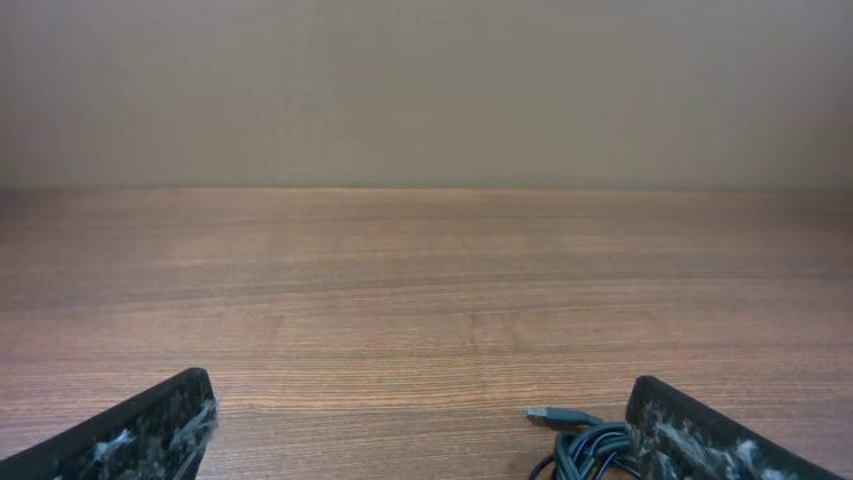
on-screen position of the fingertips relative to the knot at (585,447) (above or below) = above
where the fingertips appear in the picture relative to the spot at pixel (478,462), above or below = above
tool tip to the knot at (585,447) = 22 centimetres
